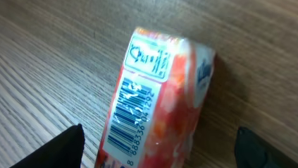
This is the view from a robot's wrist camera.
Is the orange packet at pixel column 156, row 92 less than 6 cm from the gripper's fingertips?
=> Yes
